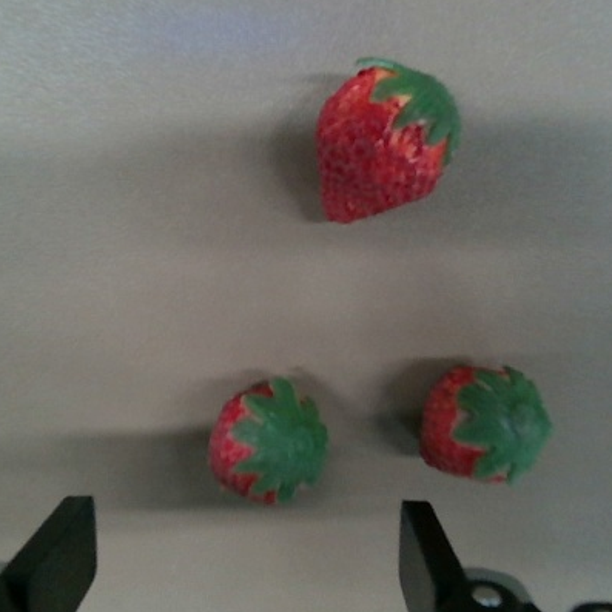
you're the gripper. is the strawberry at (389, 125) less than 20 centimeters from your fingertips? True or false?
True.
